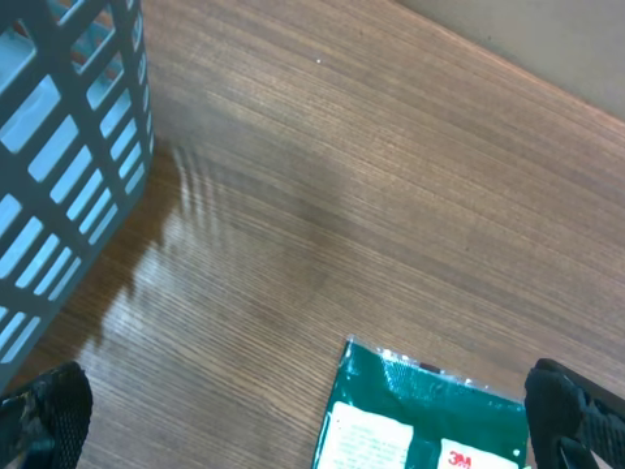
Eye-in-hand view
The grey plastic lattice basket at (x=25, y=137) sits 12.8 cm from the gripper's fingertips.
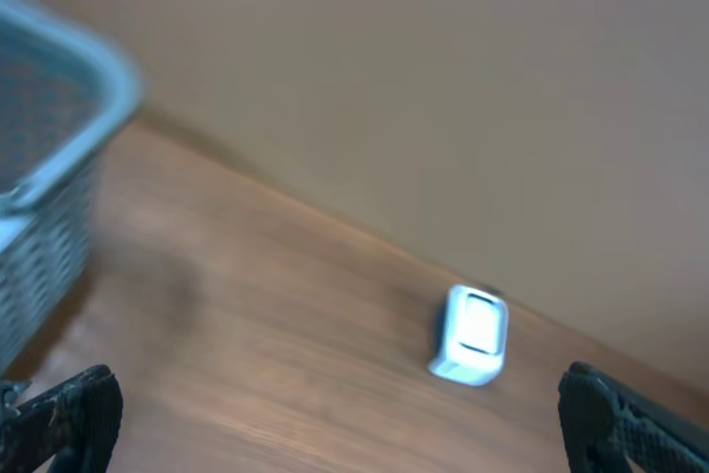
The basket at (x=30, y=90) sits 44.5 cm from the gripper's fingertips.
